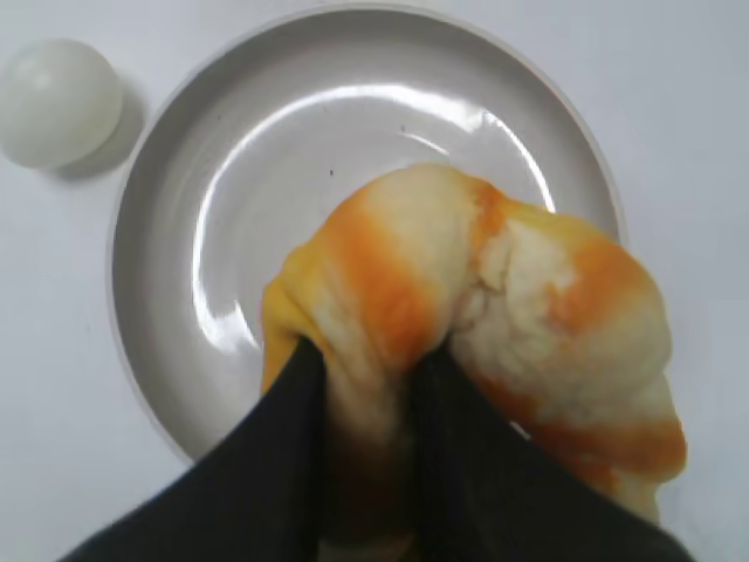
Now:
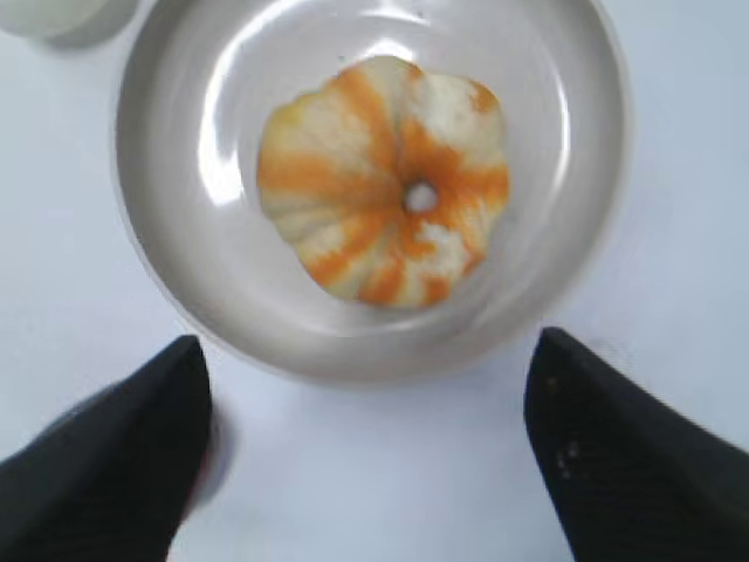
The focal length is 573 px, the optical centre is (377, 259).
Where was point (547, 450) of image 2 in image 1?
on the gripper
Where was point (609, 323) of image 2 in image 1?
hidden
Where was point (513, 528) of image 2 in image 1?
out of view
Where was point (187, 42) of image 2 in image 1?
[184, 163]
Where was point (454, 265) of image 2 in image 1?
hidden
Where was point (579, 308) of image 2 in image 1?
hidden
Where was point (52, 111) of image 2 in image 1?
[52, 237]
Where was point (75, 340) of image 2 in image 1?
[56, 478]
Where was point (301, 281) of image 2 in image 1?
hidden
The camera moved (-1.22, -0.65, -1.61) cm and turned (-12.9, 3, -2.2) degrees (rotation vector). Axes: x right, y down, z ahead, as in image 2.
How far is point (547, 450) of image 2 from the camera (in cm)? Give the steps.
In image 1: it moves with the camera, so can't triangulate
Depth: about 11.1 cm
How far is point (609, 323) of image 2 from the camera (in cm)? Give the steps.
In image 1: hidden, so can't triangulate
Depth: about 23.5 cm
